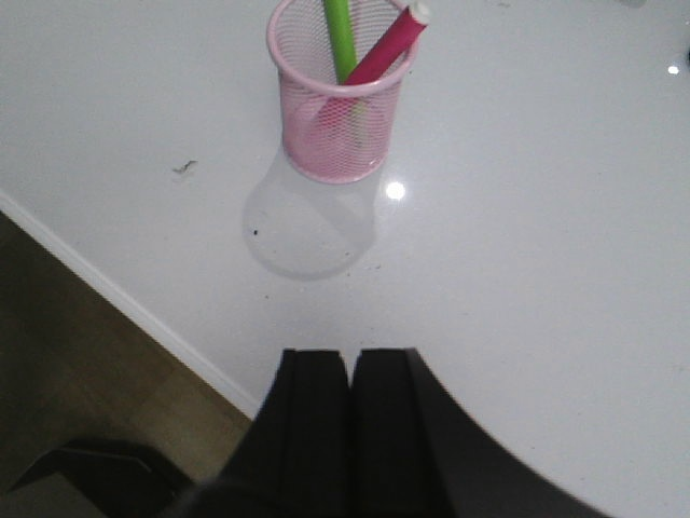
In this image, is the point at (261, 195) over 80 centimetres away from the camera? no
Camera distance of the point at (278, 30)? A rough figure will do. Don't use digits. thirty-two centimetres
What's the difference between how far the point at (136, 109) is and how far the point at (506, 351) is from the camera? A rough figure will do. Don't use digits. seven centimetres
